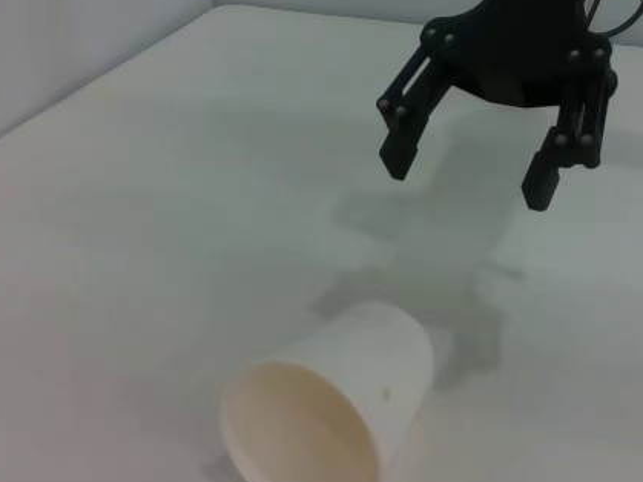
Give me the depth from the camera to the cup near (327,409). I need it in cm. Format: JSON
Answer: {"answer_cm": 35.6}
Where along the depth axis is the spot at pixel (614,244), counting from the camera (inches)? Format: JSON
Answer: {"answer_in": 22.2}
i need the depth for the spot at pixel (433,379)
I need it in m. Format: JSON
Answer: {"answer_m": 0.452}
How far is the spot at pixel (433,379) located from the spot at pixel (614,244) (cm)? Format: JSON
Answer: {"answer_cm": 17.8}
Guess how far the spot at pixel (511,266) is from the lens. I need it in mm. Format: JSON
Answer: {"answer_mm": 542}
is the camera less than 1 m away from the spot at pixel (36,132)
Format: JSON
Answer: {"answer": true}
